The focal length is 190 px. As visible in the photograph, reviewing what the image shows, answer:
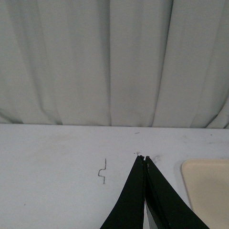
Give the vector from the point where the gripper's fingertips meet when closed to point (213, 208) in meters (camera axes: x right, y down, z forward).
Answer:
(0.170, 0.150, 0.238)

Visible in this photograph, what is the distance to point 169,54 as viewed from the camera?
39.8cm

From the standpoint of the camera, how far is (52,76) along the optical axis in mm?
454

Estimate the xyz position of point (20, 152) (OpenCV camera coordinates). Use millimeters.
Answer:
(-234, 95, 481)

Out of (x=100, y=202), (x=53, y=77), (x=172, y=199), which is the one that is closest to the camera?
(x=172, y=199)

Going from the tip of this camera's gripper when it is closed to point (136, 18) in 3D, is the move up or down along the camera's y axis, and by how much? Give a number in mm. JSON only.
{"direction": "up", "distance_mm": 206}

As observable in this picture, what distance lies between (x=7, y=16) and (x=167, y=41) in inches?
12.45

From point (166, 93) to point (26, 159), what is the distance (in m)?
0.372

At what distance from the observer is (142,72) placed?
0.433 m

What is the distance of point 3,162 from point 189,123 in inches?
19.33

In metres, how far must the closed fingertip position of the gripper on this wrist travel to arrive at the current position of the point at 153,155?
0.380

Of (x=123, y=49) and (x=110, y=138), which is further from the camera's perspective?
(x=110, y=138)

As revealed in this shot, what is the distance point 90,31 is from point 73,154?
283 millimetres

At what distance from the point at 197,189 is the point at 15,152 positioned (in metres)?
0.430

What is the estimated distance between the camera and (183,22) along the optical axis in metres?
0.360

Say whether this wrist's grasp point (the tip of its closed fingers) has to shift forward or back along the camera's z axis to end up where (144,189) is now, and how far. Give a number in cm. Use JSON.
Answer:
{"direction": "back", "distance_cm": 2.7}

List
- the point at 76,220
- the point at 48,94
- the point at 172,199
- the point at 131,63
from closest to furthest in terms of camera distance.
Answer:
the point at 172,199 → the point at 76,220 → the point at 131,63 → the point at 48,94

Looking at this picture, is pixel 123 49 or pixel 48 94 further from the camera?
pixel 48 94

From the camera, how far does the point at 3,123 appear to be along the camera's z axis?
592 mm

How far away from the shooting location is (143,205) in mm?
66

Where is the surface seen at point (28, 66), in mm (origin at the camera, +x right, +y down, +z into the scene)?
(-196, -110, 443)

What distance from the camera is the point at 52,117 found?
552 mm

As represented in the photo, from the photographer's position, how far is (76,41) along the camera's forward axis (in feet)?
1.313

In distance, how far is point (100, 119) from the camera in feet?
1.787

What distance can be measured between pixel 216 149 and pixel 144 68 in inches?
10.96

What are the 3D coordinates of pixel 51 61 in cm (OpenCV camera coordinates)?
(-14.0, -11.7, 43.0)
